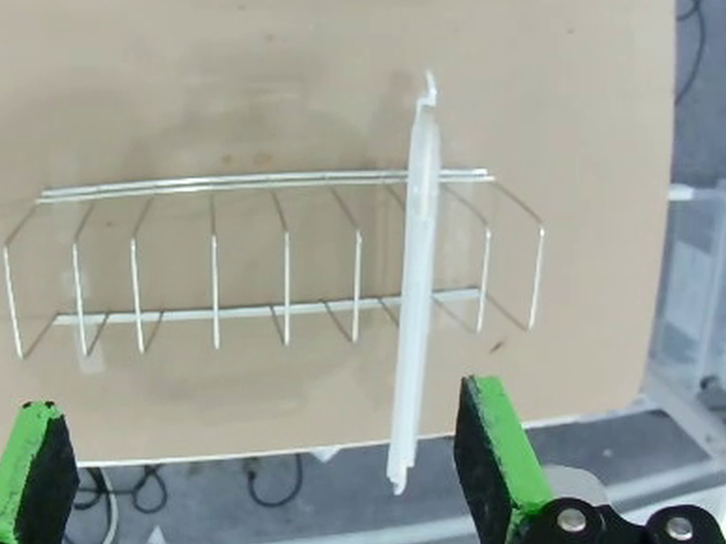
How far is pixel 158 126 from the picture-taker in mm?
411

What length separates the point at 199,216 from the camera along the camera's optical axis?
435mm

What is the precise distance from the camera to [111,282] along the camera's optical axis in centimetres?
43.6

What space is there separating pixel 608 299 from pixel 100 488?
141.2 cm

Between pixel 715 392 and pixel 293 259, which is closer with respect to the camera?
pixel 293 259

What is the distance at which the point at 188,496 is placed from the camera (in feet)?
5.207

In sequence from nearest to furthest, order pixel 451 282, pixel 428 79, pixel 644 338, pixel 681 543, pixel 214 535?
pixel 681 543 → pixel 428 79 → pixel 451 282 → pixel 644 338 → pixel 214 535

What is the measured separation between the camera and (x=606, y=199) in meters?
0.493

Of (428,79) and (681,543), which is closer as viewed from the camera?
(681,543)

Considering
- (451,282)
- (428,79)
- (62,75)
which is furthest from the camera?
(451,282)

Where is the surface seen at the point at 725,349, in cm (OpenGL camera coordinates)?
(101.4, -21.8, -171.5)

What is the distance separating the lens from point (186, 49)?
1.314ft

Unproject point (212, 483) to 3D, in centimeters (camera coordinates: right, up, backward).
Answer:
(-35.9, -51.9, -158.5)

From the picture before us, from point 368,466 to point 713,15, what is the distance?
1.412 meters

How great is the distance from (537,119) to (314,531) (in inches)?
58.60

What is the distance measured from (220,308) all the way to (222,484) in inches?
49.85

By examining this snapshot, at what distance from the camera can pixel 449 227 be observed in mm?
472

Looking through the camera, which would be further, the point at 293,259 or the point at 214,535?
the point at 214,535

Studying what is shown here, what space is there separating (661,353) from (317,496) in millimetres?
963

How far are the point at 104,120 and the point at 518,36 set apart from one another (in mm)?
282

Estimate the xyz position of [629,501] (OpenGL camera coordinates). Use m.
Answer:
(0.836, -0.705, -1.928)

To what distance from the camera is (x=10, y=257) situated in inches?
16.38

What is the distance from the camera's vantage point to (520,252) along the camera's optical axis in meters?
0.489
